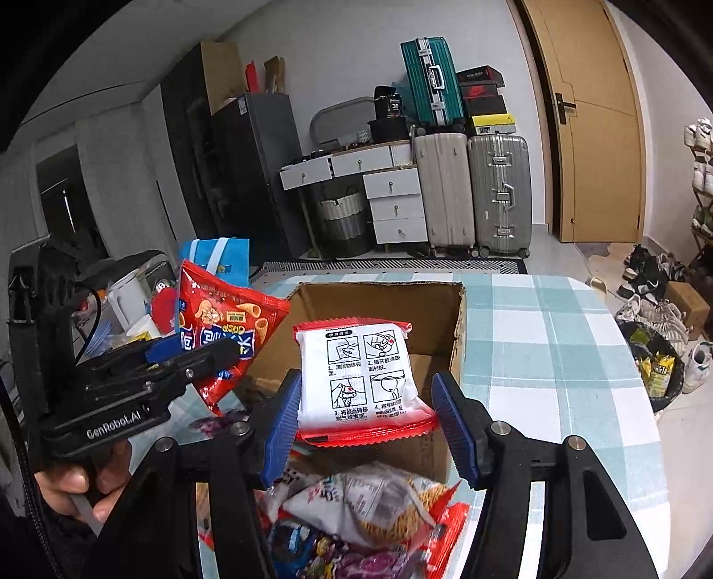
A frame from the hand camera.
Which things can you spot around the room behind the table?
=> There are suitcases, a white desk with drawers, a dark cabinet, a wooden door, stacked boxes and lots of shoes.
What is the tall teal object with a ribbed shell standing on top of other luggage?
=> A hard-shell suitcase
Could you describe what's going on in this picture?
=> Two black grippers are at work over a table with a checked cloth, one holding a white-and-red packet and the other beside a red snack bag. An open cardboard box sits on the table, with more colourful packets in front of it. Behind is a lived-in room with luggage, a desk, a door and shoes on the floor.
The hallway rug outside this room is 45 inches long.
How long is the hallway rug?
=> 45 inches
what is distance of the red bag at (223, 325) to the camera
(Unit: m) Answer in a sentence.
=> Seen from the camera, the red bag at (223, 325) lies at a depth of 0.164 m.
